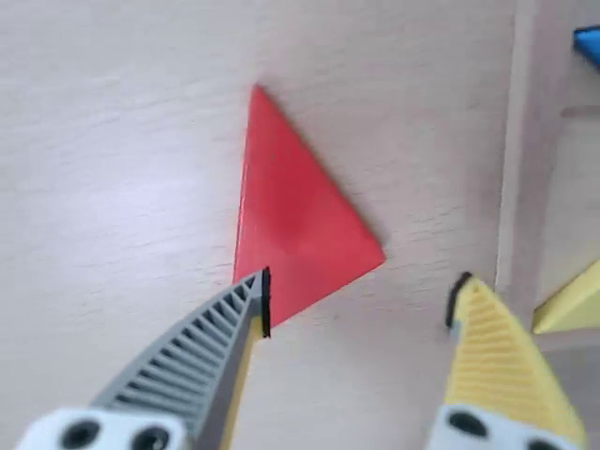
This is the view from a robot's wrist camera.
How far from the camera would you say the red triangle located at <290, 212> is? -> 13.9 cm
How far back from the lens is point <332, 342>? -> 16.7 cm
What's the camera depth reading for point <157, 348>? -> 9.2 cm
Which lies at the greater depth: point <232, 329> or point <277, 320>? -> Point <277, 320>
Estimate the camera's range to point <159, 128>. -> 13.0 cm
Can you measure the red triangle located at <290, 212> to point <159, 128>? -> 4.8 cm
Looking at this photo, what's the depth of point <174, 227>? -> 14.6 cm
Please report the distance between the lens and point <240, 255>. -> 14.7 cm
